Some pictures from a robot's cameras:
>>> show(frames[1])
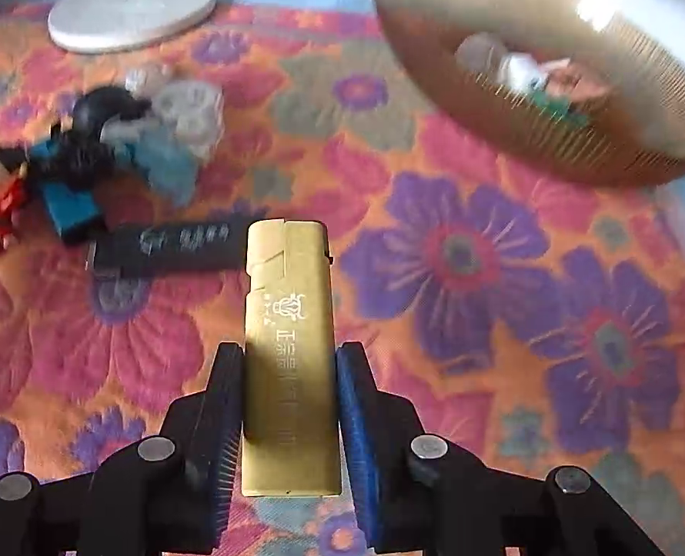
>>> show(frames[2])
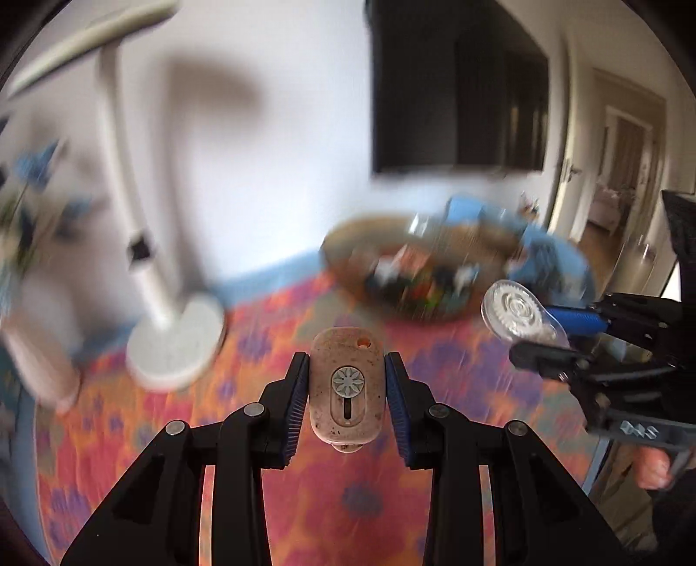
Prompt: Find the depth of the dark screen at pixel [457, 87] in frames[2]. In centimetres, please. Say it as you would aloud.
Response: thirty-eight centimetres

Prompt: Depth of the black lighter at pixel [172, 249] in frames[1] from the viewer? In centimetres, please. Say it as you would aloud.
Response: twenty centimetres

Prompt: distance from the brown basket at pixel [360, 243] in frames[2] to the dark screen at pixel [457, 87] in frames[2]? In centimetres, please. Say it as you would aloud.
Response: thirty-eight centimetres

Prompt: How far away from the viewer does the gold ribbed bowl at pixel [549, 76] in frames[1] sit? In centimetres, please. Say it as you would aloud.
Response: thirty-two centimetres

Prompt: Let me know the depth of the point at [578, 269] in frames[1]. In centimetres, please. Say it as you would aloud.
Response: twenty-four centimetres

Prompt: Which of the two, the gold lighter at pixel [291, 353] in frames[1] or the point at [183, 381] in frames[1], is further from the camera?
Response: the point at [183, 381] in frames[1]

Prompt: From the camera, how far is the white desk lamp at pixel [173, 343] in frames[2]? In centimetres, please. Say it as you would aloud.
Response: twenty-nine centimetres

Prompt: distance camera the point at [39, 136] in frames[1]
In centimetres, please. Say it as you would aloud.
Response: twenty-five centimetres

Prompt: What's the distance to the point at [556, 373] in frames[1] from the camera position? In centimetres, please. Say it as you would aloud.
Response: twenty centimetres

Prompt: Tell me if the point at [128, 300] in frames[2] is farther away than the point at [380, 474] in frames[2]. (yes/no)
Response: yes

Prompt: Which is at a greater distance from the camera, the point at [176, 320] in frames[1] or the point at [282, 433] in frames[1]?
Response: the point at [176, 320] in frames[1]

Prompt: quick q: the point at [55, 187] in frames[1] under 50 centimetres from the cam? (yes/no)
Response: yes

